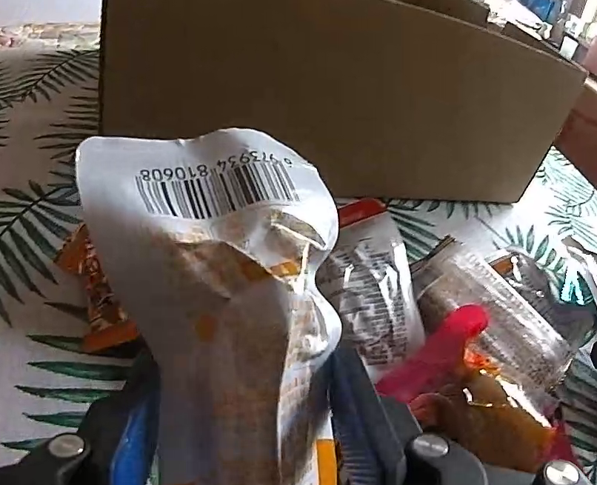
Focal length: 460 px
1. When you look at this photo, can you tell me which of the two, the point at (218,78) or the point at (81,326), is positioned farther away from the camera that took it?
The point at (218,78)
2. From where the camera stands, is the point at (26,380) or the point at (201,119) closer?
The point at (26,380)
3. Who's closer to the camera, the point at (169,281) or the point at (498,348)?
The point at (169,281)
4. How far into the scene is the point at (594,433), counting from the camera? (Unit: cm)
Approx. 18.5 cm
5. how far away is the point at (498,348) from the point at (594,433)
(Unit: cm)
Approx. 8.6 cm
